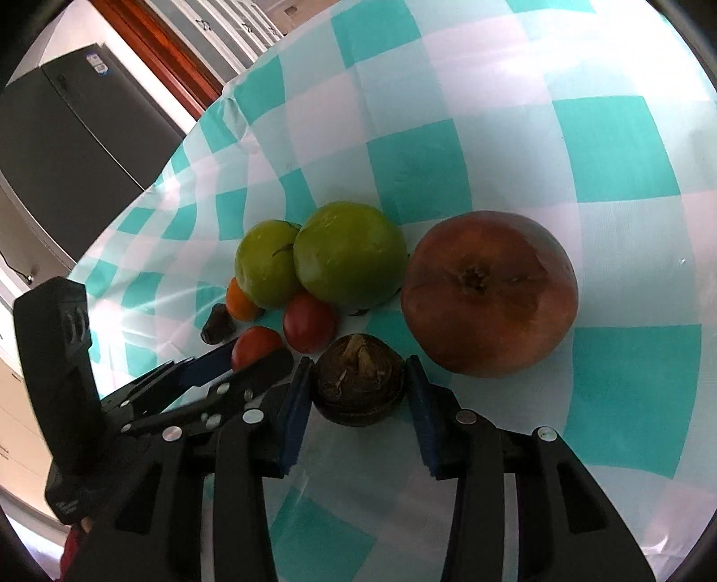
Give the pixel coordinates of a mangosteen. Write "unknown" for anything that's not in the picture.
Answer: (359, 381)
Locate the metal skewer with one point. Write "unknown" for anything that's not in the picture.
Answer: unknown
